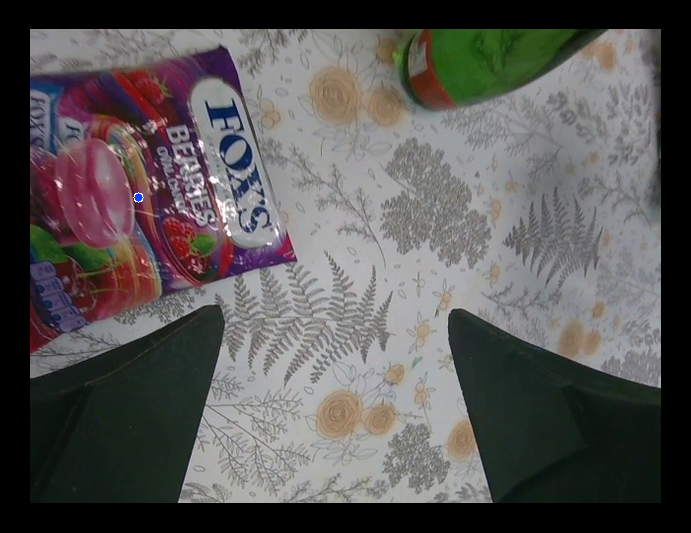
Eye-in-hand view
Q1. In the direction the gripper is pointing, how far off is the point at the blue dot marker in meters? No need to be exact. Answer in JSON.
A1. {"value_m": 0.07}

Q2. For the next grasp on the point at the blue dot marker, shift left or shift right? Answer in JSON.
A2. {"value": "left"}

